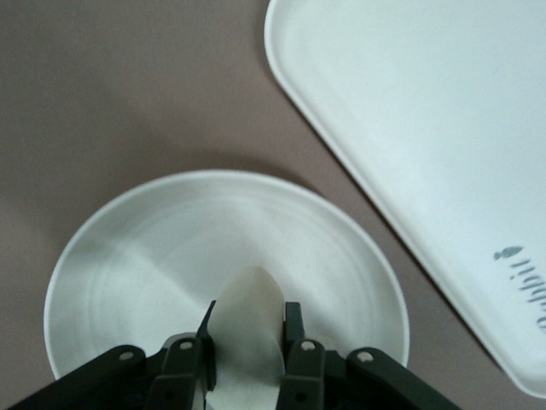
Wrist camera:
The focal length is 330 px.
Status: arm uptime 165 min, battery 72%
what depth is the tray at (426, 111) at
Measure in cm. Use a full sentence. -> The z-distance from the camera to the tray at (426, 111) is 16.4cm.
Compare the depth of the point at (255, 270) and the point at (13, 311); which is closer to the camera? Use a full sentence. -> Between the point at (255, 270) and the point at (13, 311), the lens is nearest to the point at (255, 270).
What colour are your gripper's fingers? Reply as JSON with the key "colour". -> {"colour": "black"}
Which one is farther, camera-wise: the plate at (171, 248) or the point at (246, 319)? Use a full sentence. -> In terms of distance to the camera, between the plate at (171, 248) and the point at (246, 319) the larger belongs to the plate.
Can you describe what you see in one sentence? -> My black gripper is holding a pale, rounded object over a round white plate, with a white rectangular tray beside it.
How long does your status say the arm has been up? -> The arm has been up for 165 minutes.
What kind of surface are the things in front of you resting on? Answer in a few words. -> A plain grey-brown surface.
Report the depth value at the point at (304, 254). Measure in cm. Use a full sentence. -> Looking through the camera, the point at (304, 254) is about 16.9cm away.
